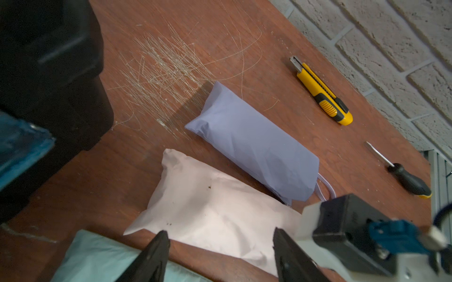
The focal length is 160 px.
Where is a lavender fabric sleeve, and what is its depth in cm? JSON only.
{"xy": [229, 124], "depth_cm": 18.4}
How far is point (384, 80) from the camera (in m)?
0.375
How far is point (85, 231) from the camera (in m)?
0.136
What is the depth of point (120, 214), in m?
0.156
